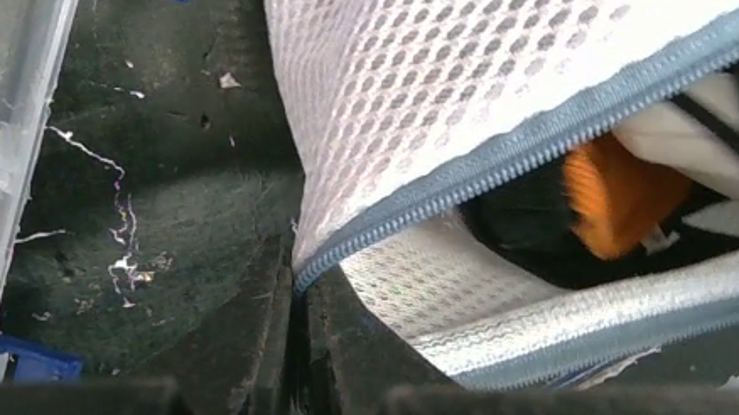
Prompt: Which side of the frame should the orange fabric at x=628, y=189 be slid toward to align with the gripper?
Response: left

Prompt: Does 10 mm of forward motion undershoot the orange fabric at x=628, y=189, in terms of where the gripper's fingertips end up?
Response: yes

